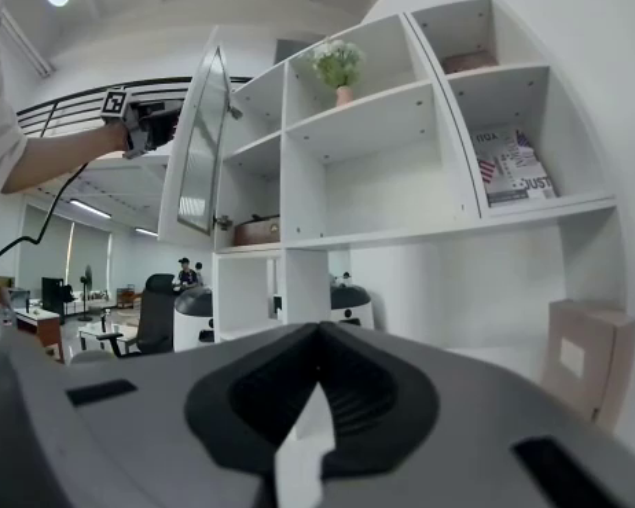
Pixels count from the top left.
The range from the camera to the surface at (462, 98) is 32.8 centimetres.
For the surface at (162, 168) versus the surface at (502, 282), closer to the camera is the surface at (502, 282).
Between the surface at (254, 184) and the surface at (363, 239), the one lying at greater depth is the surface at (254, 184).
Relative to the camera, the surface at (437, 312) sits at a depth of 92.6 centimetres.
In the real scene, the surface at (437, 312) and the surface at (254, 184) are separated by 101.4 centimetres, point to point.
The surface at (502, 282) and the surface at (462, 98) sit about 61.3 centimetres from each other.
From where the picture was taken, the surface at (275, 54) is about 235.2 centimetres away.
